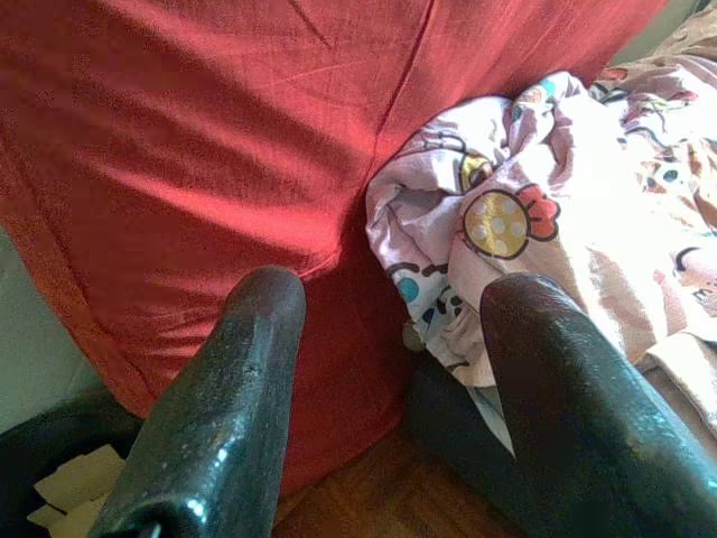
[request] Does the camera see point (64, 287) at a greater distance than point (495, 118)? Yes or no?
[reply] No.
[request] Let me know the depth of point (504, 35).
[reply] About 45.4 cm.
[request] distance camera point (398, 454)
[reply] About 80.9 cm.
[request] Find the depth of point (454, 324).
[reply] About 48.7 cm.
